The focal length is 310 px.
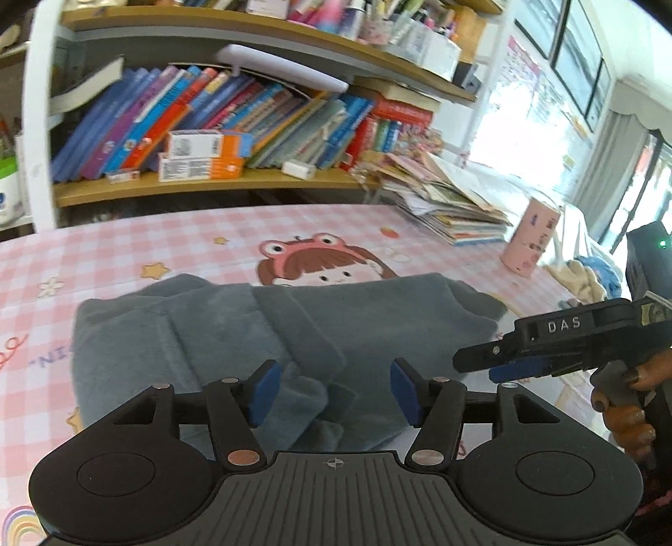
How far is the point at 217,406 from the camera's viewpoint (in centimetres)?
8.0

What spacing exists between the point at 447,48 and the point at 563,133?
1870 mm

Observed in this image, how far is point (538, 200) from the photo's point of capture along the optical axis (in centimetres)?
52.6

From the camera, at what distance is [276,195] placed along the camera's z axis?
63.1cm

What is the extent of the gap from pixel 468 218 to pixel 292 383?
57.2 cm

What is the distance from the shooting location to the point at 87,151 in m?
0.35

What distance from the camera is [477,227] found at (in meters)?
0.64

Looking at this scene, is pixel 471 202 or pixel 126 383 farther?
pixel 471 202

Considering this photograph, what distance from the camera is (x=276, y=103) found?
511 millimetres

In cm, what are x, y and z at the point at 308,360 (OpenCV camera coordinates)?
(-1.9, 4.9, 21.2)

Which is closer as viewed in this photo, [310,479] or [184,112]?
[310,479]

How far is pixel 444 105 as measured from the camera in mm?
731

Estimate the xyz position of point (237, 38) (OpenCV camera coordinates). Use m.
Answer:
(-0.179, -0.453, 0.409)

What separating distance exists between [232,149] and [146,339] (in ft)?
1.31

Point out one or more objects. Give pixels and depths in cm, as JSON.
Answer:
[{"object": "pink cup", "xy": [531, 237], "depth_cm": 54.5}, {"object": "pink checked tablecloth", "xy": [126, 252], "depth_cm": 33.4}, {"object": "bookshelf", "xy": [235, 126], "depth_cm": 49.1}, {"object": "grey fleece garment", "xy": [261, 328], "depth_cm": 21.4}]

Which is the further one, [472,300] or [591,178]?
[591,178]

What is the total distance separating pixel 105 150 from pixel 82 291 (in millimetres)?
276

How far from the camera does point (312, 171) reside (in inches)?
22.92
